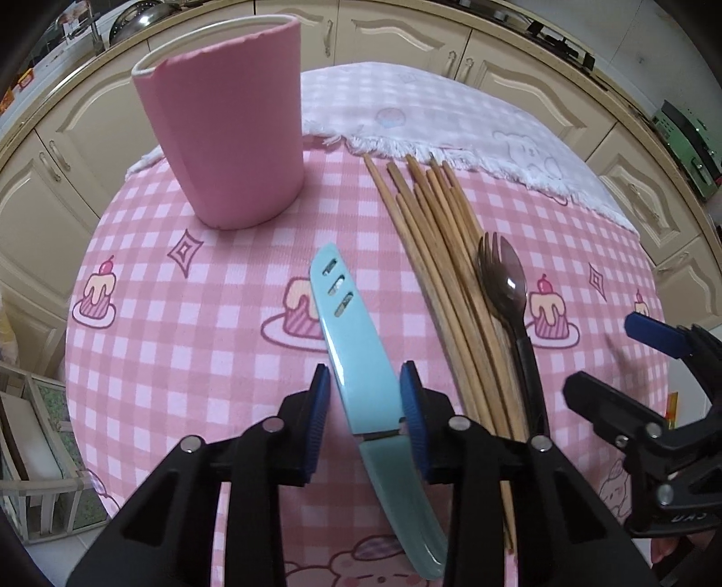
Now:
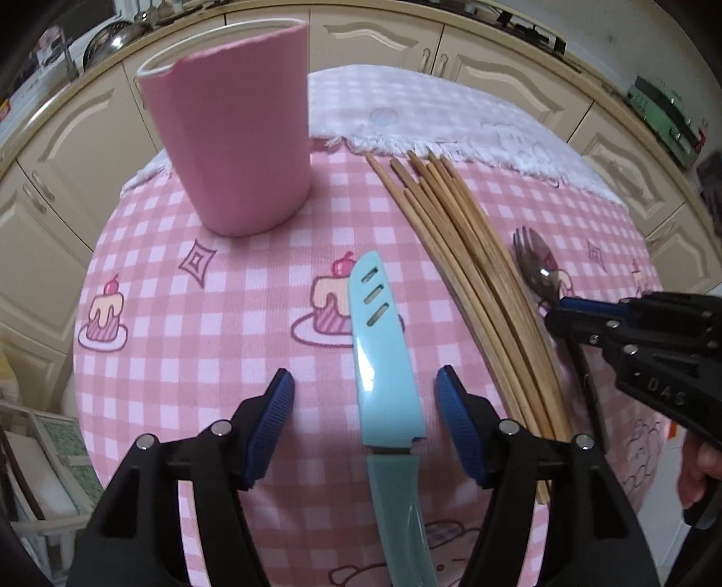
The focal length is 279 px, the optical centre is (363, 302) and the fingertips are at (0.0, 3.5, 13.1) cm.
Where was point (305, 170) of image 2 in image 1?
[296, 169]
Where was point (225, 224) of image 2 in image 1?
[212, 218]
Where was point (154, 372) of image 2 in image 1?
[134, 353]
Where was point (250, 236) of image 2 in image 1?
[236, 230]
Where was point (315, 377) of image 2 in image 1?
[278, 377]
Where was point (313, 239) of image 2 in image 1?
[295, 240]
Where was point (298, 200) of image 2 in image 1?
[287, 198]
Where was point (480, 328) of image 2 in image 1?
[454, 348]
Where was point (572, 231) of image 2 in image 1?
[575, 253]
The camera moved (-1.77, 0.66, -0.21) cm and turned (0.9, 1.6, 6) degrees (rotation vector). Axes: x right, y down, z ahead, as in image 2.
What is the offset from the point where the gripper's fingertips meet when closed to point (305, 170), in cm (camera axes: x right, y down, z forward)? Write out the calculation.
Same point in image 1: (296, 169)
Lens distortion: too large to triangulate
Depth ≈ 14.6 cm
Right of the camera ≈ -3.4 cm
Down from the camera ≈ -7.6 cm
From the fingertips = (right, down, depth) − fingertips = (-3.4, -7.6, 14.6) − (0.0, 3.5, 13.1) = (-3.4, -11.1, 1.5) cm
Between the fingers? no
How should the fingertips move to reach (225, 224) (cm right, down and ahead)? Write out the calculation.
Same point in image 1: (212, 218)
Lens distortion: too large to triangulate
Depth ≈ 13.8 cm
Right of the camera ≈ -7.7 cm
Down from the camera ≈ -4.4 cm
From the fingertips = (right, down, depth) − fingertips = (-7.7, -4.4, 13.8) − (0.0, 3.5, 13.1) = (-7.7, -7.9, 0.7) cm
Between the fingers? no
